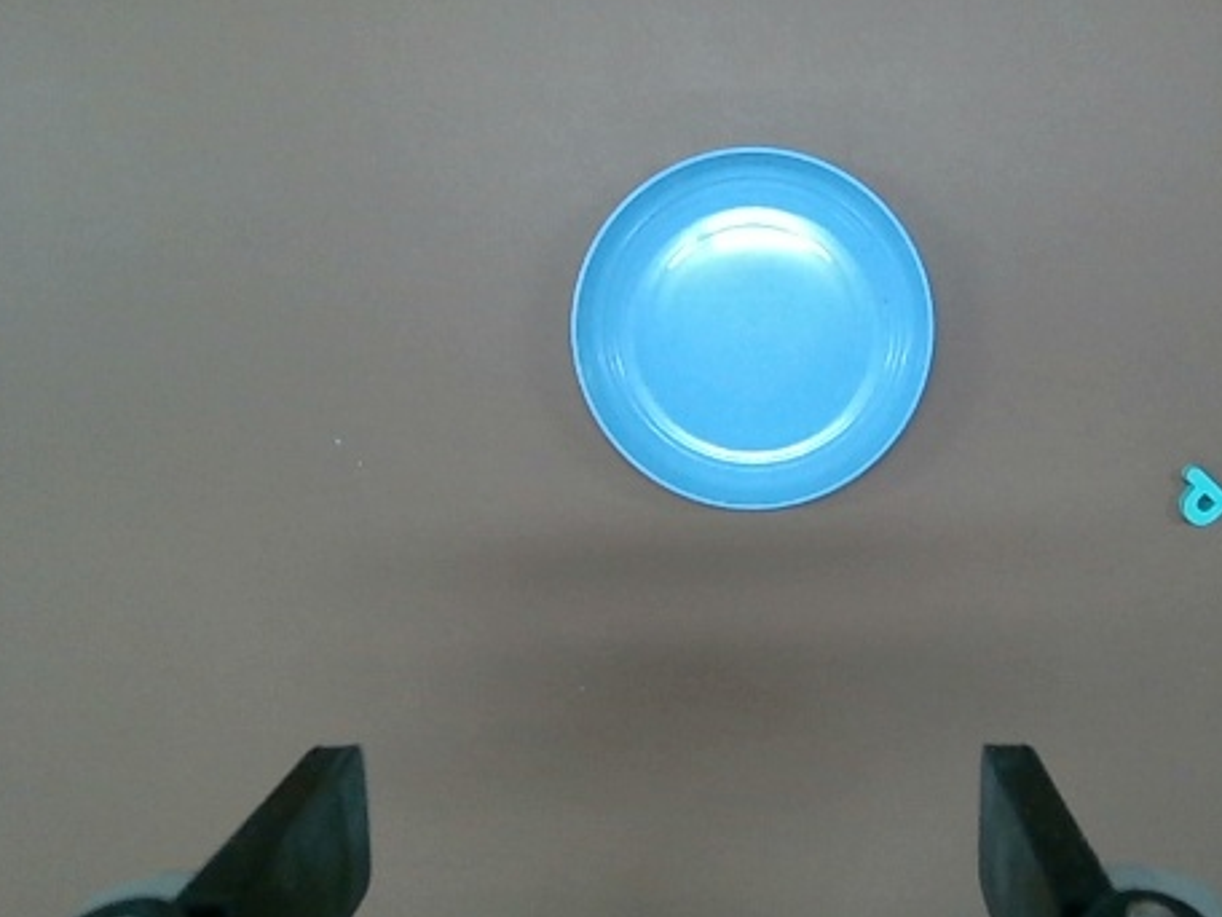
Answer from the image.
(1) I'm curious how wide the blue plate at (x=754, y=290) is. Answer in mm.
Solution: Roughly 195 millimetres.
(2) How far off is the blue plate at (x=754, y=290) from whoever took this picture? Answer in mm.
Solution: Roughly 581 millimetres.
